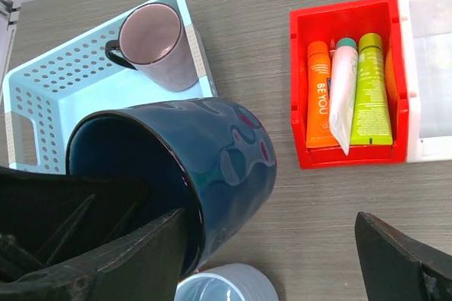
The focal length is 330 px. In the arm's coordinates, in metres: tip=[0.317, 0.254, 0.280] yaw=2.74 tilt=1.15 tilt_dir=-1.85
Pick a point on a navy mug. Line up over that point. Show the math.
Navy mug: at (191, 145)
Going straight down, the gripper lands at: (334, 250)
Gap right in the image ≈ -0.029 m
Gap up in the image ≈ 0.031 m
Image right, in the arm's axes = (cos(yaw), sin(yaw)) = (cos(2.74), sin(2.74)) = (-0.920, 0.391)
Image up, in the arm's axes = (-sin(yaw), cos(yaw)) = (-0.391, -0.920)
Move = gap right × image right + gap up × image up = -0.029 × (-0.920, 0.391) + 0.031 × (-0.391, -0.920) = (0.015, -0.040) m
Goal = tip + move = (0.317, 0.254) + (0.015, -0.040) = (0.332, 0.214) m
Length of the move = √(0.015² + (-0.040)²) = 0.043 m
Already lined up (within 0.02 m)? 0.043 ≥ 0.02, so no
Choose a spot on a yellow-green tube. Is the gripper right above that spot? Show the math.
Yellow-green tube: at (372, 127)
Going straight down, the gripper lands at: (334, 250)
Gap right in the image ≈ 0.054 m
Gap up in the image ≈ 0.131 m
Image right, in the arm's axes = (cos(yaw), sin(yaw)) = (cos(2.74), sin(2.74)) = (-0.920, 0.391)
Image up, in the arm's axes = (-sin(yaw), cos(yaw)) = (-0.391, -0.920)
Move = gap right × image right + gap up × image up = 0.054 × (-0.920, 0.391) + 0.131 × (-0.391, -0.920) = (-0.101, -0.099) m
Goal = tip + move = (0.317, 0.254) + (-0.101, -0.099) = (0.216, 0.155) m
Length of the move = √((-0.101)² + (-0.099)²) = 0.141 m
Lined up (within 0.02 m)? 0.141 ≥ 0.02, so no
